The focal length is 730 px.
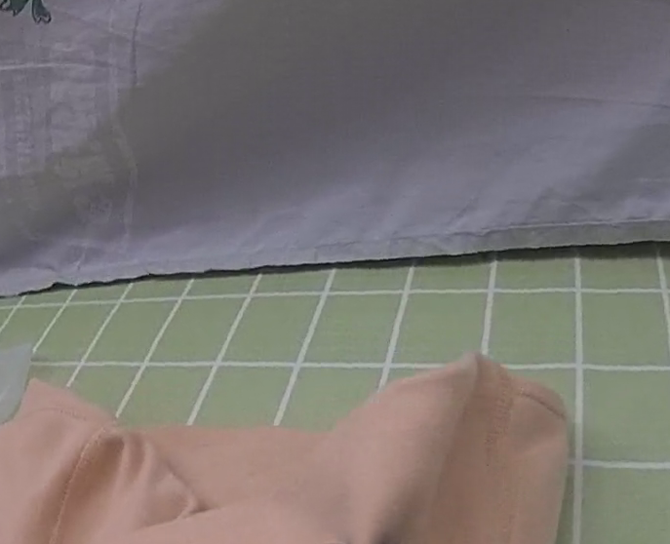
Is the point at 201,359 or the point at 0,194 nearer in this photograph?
the point at 201,359

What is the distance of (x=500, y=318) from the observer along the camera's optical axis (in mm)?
301

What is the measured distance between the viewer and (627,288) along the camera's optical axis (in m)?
0.300

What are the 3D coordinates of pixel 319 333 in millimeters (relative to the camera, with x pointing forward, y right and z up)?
(318, -7, -27)

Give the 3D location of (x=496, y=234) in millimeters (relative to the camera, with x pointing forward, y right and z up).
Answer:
(326, 73, 18)

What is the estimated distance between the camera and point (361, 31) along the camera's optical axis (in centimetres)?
30.0

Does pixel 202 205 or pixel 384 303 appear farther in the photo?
pixel 202 205

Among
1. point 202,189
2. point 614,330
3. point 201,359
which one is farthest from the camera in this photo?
point 202,189

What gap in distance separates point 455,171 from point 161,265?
0.165 metres

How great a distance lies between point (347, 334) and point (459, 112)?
4.34 inches

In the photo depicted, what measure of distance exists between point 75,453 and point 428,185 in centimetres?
19.4

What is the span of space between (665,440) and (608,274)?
9.7 centimetres

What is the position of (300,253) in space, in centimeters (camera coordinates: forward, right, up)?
(36.0, -1.7, 0.9)

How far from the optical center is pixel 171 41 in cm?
31.6

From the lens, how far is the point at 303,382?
297 mm

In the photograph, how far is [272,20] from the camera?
30.2cm

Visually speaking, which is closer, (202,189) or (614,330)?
(614,330)

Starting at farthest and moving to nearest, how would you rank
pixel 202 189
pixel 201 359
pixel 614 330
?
pixel 202 189 > pixel 201 359 > pixel 614 330

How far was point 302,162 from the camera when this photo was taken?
347 millimetres

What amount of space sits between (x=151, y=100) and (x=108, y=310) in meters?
0.114

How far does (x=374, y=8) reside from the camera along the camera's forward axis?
0.959 feet

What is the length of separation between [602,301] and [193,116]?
0.673ft

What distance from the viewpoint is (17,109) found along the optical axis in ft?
1.168
